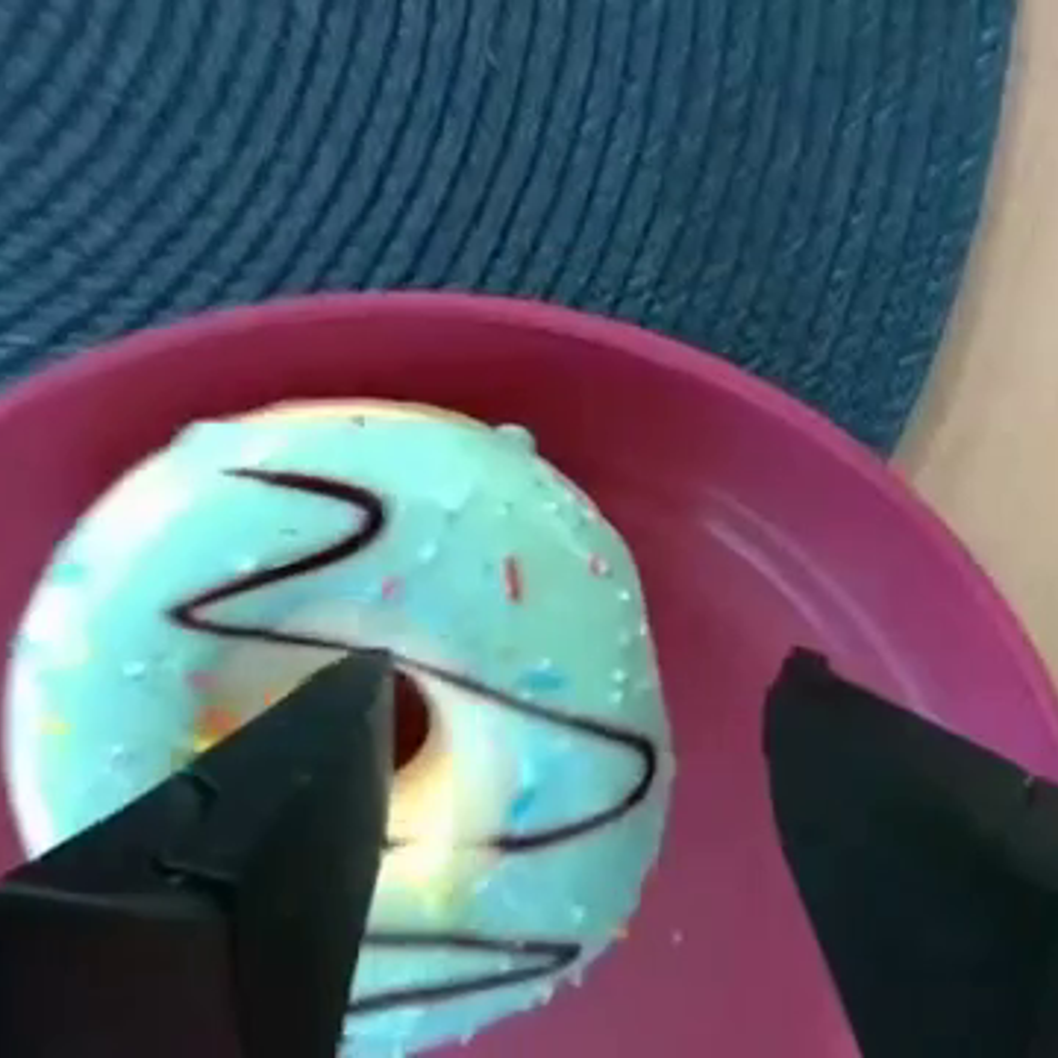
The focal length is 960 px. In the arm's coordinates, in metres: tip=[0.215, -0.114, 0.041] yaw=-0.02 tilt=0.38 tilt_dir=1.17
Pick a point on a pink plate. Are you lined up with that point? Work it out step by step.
Pink plate: at (850, 589)
Where the gripper would land: (591, 701)
Gap right in the picture ≈ 0.043 m
Gap up in the picture ≈ 0.012 m
Picture right, in the arm's axes = (cos(yaw), sin(yaw)) = (cos(-0.02), sin(-0.02)) = (1.000, -0.020)
Picture up, in the arm's axes = (-sin(yaw), cos(yaw)) = (0.020, 1.000)
Move = gap right × picture right + gap up × picture up = 0.043 × (1.000, -0.020) + 0.012 × (0.020, 1.000) = (0.043, 0.011) m
New position = tip + move = (0.215, -0.114) + (0.043, 0.011) = (0.258, -0.103) m
Distance to move = √(0.043² + 0.011²) = 0.044 m
Lined up (within 0.02 m)? 0.044 ≥ 0.02, so no
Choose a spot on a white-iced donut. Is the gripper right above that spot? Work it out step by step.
White-iced donut: at (439, 559)
Where the gripper would land: (591, 701)
Gap right in the picture ≈ -0.018 m
Gap up in the picture ≈ 0.017 m
Picture right, in the arm's axes = (cos(yaw), sin(yaw)) = (cos(-0.02), sin(-0.02)) = (1.000, -0.020)
Picture up, in the arm's axes = (-sin(yaw), cos(yaw)) = (0.020, 1.000)
Move = gap right × picture right + gap up × picture up = -0.018 × (1.000, -0.020) + 0.017 × (0.020, 1.000) = (-0.018, 0.017) m
New position = tip + move = (0.215, -0.114) + (-0.018, 0.017) = (0.197, -0.097) m
Distance to move = √((-0.018)² + 0.017²) = 0.025 m
Lined up (within 0.02 m)? 0.025 ≥ 0.02, so no
